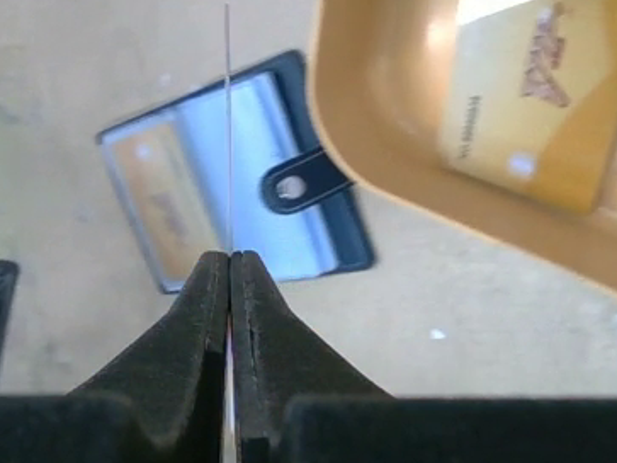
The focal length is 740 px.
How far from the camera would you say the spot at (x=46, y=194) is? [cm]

It's roughly 49.0 centimetres from the lens.

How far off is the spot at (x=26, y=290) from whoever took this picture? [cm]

It's 56.0 centimetres away.

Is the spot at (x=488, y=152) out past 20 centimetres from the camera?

Yes

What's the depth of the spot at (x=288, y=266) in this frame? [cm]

Somewhere near 35.5 centimetres.

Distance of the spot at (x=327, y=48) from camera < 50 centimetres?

Yes

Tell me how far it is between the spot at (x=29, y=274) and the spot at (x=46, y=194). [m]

Straight line: 0.086 metres.

